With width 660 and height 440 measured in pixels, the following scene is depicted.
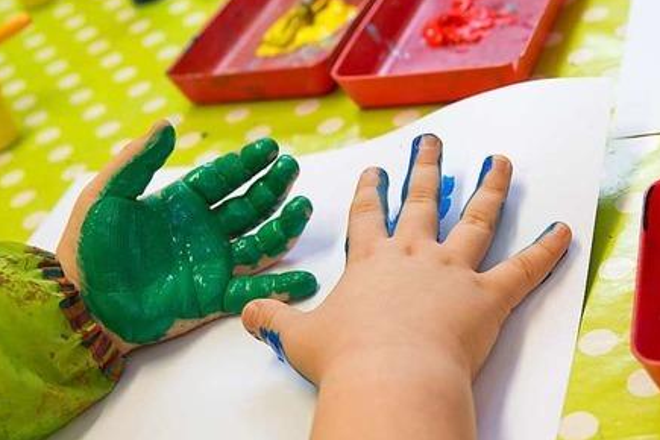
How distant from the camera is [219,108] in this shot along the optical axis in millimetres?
859

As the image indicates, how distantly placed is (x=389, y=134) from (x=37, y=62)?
0.46 m

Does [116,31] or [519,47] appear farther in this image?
[116,31]

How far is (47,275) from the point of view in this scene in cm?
61

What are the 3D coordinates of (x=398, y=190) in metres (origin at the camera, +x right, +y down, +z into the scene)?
(0.04, -0.02, 0.65)

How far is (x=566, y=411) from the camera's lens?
0.49 m

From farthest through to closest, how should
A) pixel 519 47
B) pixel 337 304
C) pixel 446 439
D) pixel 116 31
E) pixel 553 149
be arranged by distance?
pixel 116 31, pixel 519 47, pixel 553 149, pixel 337 304, pixel 446 439

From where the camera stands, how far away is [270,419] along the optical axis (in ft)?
1.80

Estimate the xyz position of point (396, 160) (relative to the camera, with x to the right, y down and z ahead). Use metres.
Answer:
(0.04, -0.04, 0.70)

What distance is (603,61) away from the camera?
2.41 ft

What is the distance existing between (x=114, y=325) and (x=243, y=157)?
0.13m

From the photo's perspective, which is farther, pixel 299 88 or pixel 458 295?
pixel 299 88

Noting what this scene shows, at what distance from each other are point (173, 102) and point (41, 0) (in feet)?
1.13

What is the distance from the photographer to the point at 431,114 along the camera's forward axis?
0.73 m

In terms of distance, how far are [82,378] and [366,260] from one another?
0.59 ft

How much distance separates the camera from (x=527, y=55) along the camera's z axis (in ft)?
2.40

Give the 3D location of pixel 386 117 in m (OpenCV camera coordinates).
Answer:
(0.04, -0.07, 0.76)

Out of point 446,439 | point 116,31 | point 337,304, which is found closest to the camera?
point 446,439

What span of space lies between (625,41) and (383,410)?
1.32 ft

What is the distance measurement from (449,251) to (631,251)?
10 centimetres

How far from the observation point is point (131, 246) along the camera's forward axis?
624 millimetres

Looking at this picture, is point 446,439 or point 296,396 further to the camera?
point 296,396

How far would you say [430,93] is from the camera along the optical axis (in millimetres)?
749
